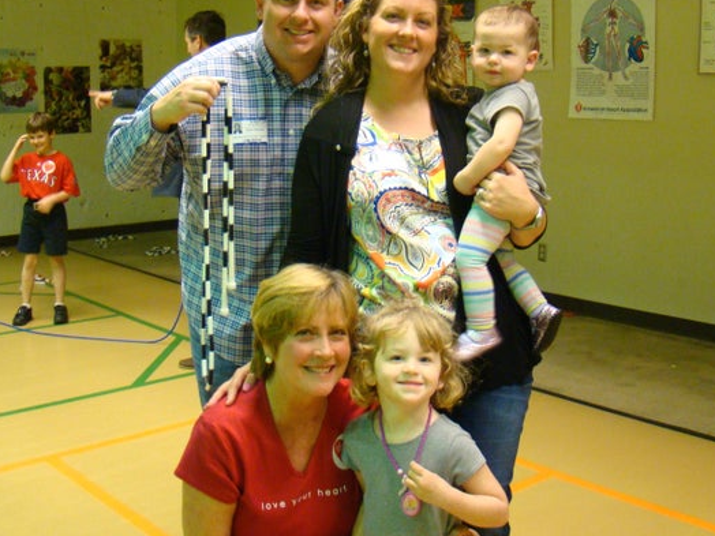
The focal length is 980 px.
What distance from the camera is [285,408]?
80.6 inches

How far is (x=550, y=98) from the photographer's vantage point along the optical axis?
7.15 meters

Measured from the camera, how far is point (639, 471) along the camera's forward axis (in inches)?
167

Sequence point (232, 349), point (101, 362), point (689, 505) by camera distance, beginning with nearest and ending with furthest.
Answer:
point (232, 349) < point (689, 505) < point (101, 362)

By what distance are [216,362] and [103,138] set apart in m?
8.27

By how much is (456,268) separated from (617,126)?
491cm

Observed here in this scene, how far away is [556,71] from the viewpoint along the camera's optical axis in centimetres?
708

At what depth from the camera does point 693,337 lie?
641 centimetres

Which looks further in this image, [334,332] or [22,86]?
[22,86]

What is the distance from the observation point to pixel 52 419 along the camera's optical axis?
4873 millimetres

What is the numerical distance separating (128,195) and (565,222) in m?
5.34

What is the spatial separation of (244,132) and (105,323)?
15.2ft

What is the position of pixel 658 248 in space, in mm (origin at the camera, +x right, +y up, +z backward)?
(2022, 129, -6573)

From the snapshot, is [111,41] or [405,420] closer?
[405,420]

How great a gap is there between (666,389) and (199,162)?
12.0 feet

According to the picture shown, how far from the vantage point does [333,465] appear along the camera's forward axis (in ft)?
6.78

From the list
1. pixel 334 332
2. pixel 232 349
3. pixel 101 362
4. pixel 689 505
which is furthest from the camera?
pixel 101 362

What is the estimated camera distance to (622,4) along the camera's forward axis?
6.57 metres

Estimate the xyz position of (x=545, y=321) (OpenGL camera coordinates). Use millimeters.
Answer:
(441, -125, -2299)

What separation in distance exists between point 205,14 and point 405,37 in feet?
12.7

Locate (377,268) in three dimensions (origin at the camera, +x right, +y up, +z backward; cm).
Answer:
(4, 0, -216)

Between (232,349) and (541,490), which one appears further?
(541,490)

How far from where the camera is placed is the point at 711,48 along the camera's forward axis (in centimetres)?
615
